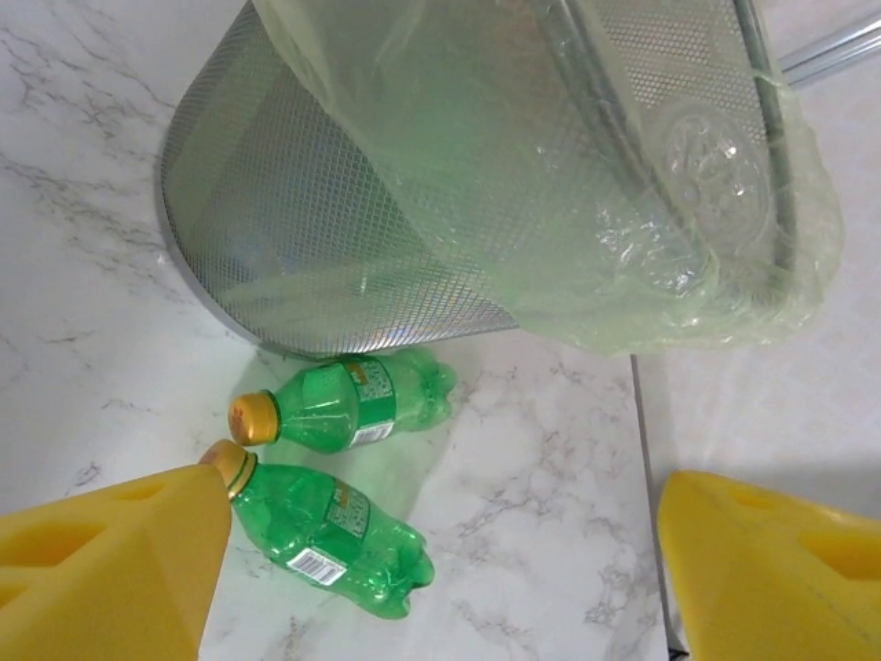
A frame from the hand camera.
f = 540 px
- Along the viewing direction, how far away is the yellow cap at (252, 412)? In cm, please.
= 30.0
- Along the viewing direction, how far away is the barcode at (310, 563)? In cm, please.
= 29.8
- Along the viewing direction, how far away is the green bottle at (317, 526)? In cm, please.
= 29.6
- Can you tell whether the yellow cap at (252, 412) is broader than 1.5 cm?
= Yes
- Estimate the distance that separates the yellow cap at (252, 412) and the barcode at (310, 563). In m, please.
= 0.090
